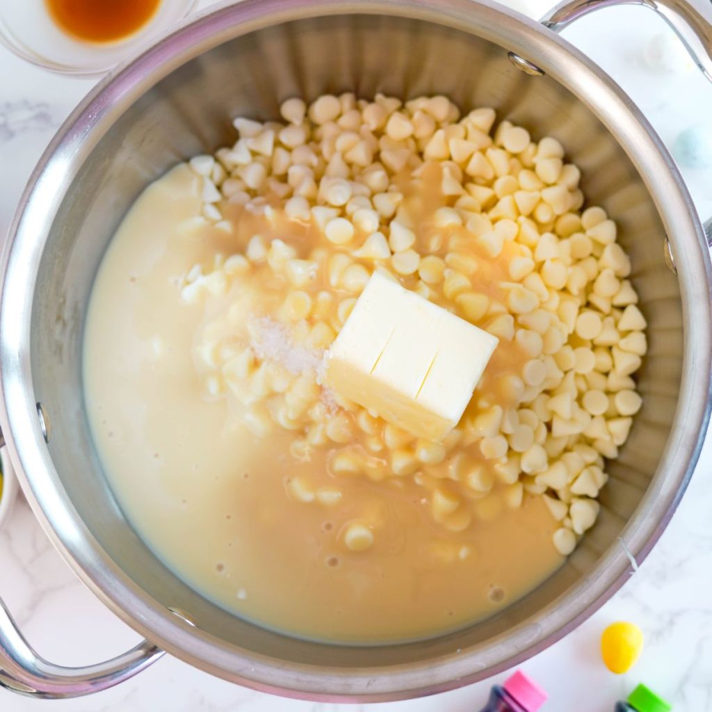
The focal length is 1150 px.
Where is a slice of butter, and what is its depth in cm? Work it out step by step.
Location: (408, 359)
Opposite edges: (344, 325), (471, 394)
Apparent size = √((471 - 344)² + (394 - 325)²) = 145 px
Real size ≈ 4.5 cm
Depth = focal length · real size / apparent size = 1150 · 4.5 / 145 = 35.7 cm
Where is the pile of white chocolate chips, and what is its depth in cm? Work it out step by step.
Location: (444, 254)
Opposite edges: (220, 151), (619, 446)
Apparent size = √((619 - 220)² + (446 - 151)²) = 496 px
Real size ≈ 16.7 cm
Depth = focal length · real size / apparent size = 1150 · 16.7 / 496 = 38.7 cm
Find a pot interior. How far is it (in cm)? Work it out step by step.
Location: (206, 129)
Opposite edges: (46, 254), (679, 294)
Apparent size = √((679 - 46)² + (294 - 254)²) = 634 px
Real size ≈ 20.7 cm
Depth = focal length · real size / apparent size = 1150 · 20.7 / 634 = 37.5 cm
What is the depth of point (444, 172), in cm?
39.4
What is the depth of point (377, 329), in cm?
35.7
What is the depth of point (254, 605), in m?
0.373
